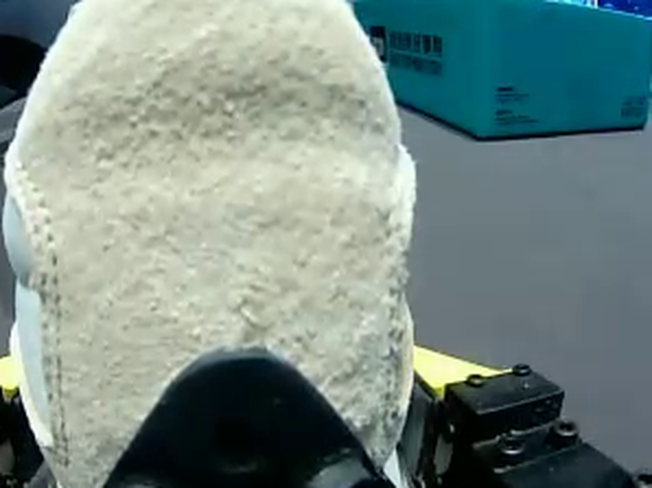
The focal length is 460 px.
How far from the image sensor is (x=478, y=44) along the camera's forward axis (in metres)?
0.394

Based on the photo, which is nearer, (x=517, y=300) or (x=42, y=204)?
(x=42, y=204)

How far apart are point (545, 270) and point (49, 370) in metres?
0.219

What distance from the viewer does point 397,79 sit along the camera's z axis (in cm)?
57.4

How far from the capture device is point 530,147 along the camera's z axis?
1.335ft

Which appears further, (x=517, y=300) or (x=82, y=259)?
(x=517, y=300)

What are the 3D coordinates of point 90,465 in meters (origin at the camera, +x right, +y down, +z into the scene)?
(-0.035, 0.037, 0.062)

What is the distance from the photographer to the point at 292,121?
0.068m

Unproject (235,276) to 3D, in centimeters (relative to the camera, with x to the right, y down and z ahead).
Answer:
(-1.3, 0.5, 6.5)

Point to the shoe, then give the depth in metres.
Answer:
[202, 187], 0.065 metres

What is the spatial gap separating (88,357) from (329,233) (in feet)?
0.135

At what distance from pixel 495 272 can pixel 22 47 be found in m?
2.653

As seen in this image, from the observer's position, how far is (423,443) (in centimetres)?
9.2

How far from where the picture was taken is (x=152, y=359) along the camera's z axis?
6.2cm

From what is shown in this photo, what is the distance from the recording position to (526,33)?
386 millimetres

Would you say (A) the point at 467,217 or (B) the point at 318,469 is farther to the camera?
(A) the point at 467,217

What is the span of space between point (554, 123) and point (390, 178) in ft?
1.478

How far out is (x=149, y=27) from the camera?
6.0cm
